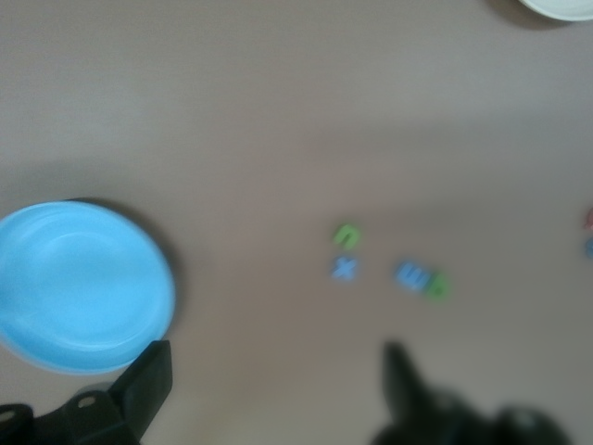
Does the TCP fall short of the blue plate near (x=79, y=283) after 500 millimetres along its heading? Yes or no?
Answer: No
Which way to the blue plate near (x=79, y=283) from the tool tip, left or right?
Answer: Left
